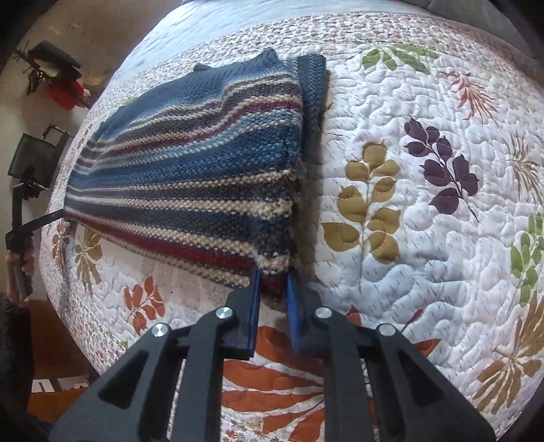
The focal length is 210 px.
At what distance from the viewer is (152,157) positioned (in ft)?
0.63

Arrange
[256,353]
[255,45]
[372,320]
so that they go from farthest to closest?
[255,45]
[256,353]
[372,320]

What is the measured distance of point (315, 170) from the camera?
0.16m

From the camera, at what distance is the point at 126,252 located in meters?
0.21

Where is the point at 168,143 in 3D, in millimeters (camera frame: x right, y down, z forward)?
(-111, -86, 192)

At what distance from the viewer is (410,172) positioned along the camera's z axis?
0.434ft

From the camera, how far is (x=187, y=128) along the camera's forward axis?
189 millimetres

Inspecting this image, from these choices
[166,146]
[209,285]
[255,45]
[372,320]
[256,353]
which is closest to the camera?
[372,320]

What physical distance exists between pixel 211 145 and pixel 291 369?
0.19 m

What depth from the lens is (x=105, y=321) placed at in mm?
212

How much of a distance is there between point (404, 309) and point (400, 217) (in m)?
0.06

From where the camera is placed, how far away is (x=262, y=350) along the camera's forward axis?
0.452ft

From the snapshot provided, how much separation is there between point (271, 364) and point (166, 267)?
13.3cm

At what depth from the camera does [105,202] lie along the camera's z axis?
0.654 ft

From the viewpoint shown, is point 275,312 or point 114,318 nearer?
point 275,312

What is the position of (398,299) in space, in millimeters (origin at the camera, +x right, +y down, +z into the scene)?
(84, 51, 115)

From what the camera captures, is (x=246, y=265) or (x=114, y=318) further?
(x=114, y=318)

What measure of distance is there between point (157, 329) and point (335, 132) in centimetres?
18.3

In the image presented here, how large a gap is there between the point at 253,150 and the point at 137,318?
0.22 metres

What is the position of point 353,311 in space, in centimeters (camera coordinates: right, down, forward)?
(5.4, 5.9, 12.4)

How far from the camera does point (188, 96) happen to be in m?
0.21

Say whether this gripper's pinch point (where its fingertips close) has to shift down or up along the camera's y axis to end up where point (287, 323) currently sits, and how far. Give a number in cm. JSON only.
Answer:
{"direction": "down", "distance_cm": 3.5}

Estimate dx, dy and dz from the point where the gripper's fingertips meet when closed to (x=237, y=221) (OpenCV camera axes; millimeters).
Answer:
(-25, -38, 14)

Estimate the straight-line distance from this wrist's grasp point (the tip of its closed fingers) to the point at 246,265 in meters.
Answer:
0.02

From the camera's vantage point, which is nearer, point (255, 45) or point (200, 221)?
point (200, 221)

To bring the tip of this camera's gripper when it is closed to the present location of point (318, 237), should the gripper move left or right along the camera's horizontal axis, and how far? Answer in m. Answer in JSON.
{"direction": "right", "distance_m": 0.031}

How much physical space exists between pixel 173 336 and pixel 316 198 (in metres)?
0.13
